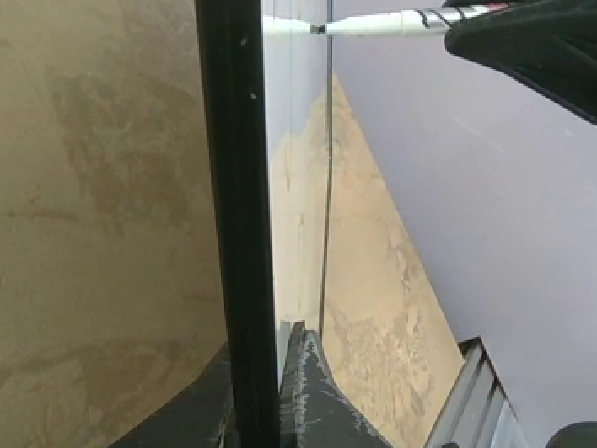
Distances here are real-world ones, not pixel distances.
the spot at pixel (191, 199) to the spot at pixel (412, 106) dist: 363 mm.
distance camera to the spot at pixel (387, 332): 508 mm.
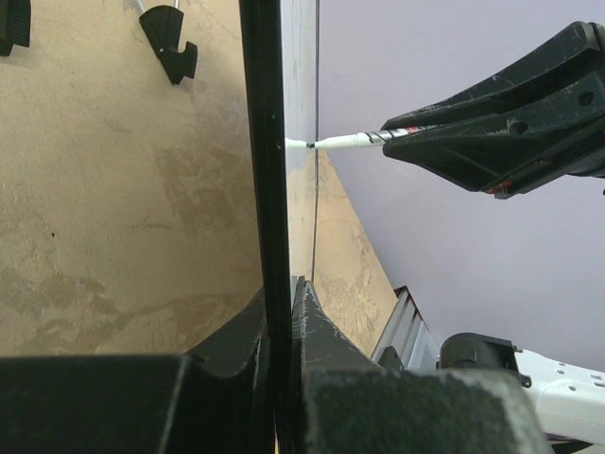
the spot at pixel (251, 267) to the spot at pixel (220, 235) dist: 43 mm.
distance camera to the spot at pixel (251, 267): 343 mm.
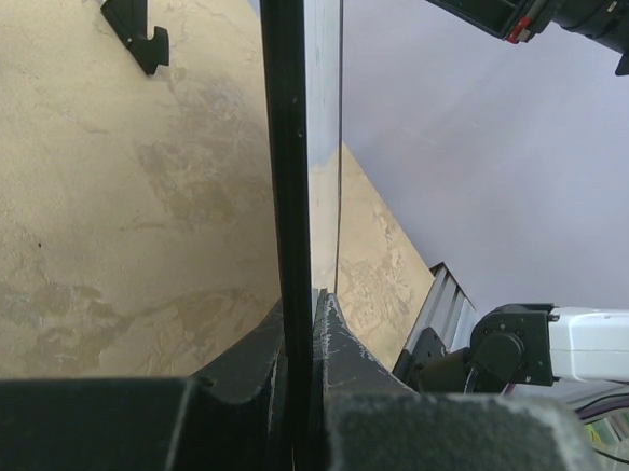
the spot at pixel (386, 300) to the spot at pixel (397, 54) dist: 370 mm.
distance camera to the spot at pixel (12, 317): 209 mm.
